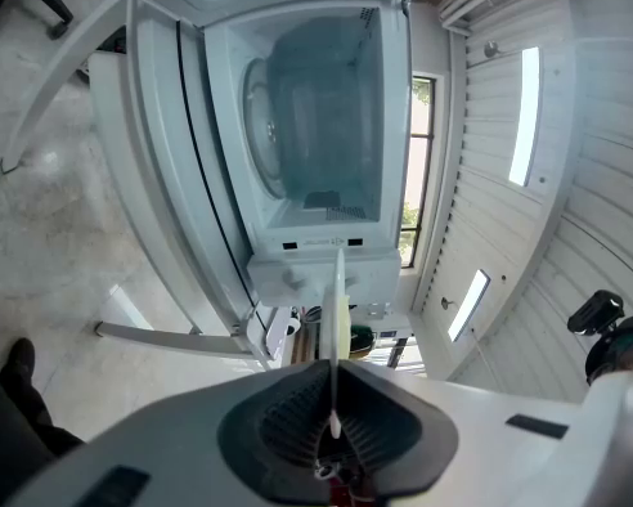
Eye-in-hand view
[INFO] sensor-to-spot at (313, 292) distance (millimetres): 332
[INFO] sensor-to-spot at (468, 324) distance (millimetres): 1941
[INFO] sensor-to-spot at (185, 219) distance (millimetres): 233
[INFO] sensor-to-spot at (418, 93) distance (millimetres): 2083
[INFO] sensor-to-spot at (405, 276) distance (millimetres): 3238
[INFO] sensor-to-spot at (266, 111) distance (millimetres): 274
